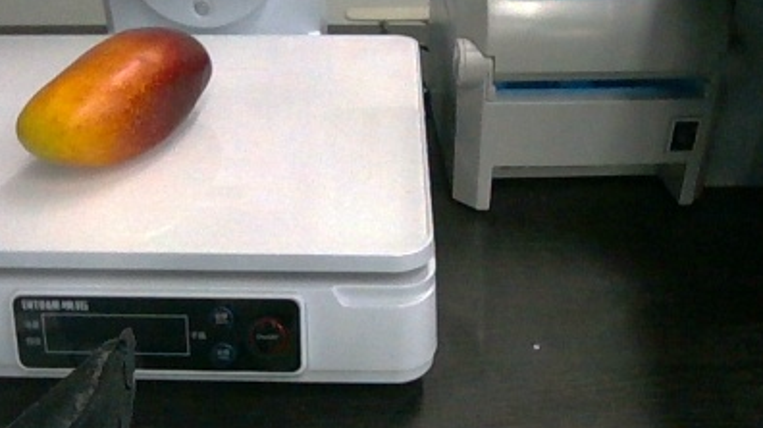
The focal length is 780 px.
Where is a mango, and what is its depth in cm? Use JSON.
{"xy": [116, 95], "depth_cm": 38.6}
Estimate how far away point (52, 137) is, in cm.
37.4
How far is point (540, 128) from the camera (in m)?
0.505
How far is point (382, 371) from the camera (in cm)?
36.8
